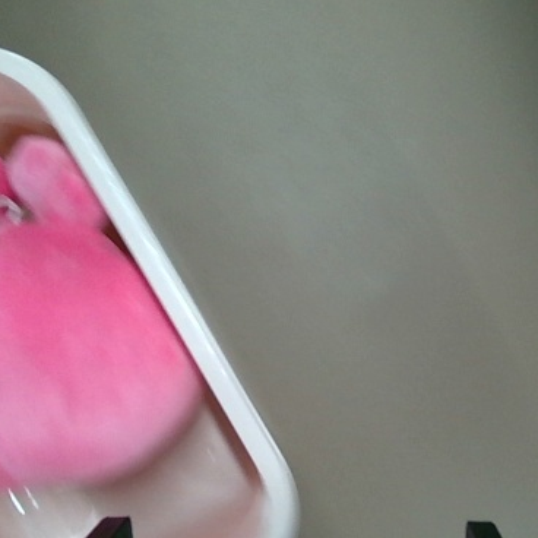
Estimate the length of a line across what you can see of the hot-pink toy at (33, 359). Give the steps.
True size: about 15.0 cm
Edge pixels: (25, 217), (41, 483)
Size in pixels = sqrt((41 - 25)^2 + (483 - 217)^2) = 266 px
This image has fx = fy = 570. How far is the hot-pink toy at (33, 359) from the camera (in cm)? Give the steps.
Distance = focal length * true size / size in pixels = 570 * 15.0 / 266 = 32.1 cm
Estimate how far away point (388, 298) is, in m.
0.444
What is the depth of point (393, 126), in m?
0.446
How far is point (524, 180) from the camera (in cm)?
45.6
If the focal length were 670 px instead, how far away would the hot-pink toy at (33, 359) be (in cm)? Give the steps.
Distance = focal length * true size / size in pixels = 670 * 15.0 / 266 = 37.8 cm
